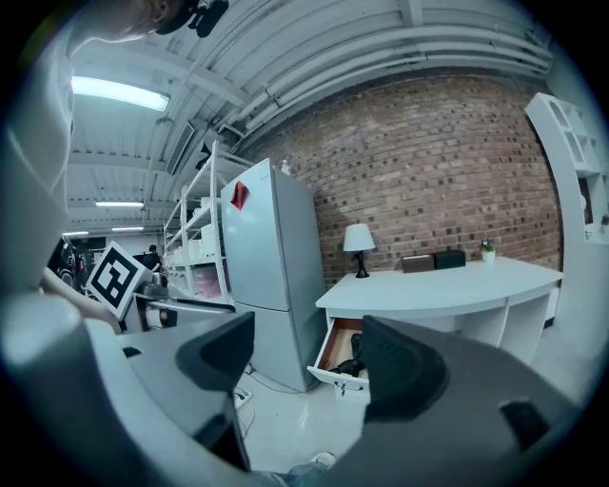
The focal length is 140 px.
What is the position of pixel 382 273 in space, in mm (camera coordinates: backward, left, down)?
(-944, -535, 213)

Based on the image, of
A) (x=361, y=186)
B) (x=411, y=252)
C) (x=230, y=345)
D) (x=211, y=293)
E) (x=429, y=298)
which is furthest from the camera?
(x=211, y=293)

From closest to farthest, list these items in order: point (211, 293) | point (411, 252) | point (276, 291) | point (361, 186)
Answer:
1. point (276, 291)
2. point (411, 252)
3. point (361, 186)
4. point (211, 293)

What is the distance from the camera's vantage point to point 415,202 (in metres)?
0.860

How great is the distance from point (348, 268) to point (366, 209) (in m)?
0.488

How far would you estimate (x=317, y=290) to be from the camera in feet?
3.406

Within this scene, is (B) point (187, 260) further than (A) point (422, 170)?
Yes

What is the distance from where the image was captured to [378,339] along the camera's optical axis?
64mm

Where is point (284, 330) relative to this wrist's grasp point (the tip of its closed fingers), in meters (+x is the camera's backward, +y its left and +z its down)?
(-0.616, 0.119, 0.430)

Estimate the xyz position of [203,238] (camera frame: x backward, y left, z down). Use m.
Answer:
(-1.115, 0.918, -0.047)

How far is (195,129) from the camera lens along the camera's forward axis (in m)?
1.229

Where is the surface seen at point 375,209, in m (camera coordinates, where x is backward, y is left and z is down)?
(-1.006, -0.515, -0.255)

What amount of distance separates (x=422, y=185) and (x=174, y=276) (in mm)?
3346

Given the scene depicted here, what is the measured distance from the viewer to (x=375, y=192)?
0.996 m

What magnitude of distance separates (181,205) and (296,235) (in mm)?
1727

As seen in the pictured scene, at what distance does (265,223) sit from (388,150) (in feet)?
3.495

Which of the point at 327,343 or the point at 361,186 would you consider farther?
the point at 361,186

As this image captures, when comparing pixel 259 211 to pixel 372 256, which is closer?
pixel 259 211

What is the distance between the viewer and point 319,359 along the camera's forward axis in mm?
508

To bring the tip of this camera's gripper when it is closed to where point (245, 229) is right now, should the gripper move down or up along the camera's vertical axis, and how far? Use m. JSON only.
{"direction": "up", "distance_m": 0.135}

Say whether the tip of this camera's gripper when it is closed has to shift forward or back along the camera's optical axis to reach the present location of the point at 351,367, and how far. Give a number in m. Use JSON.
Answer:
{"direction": "forward", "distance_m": 0.362}

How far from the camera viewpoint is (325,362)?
0.531 meters

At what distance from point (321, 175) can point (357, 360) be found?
1.315 meters

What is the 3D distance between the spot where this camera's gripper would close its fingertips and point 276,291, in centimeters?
66.5

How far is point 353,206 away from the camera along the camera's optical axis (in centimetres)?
108.8

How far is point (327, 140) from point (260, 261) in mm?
1207

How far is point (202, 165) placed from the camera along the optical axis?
1126 millimetres
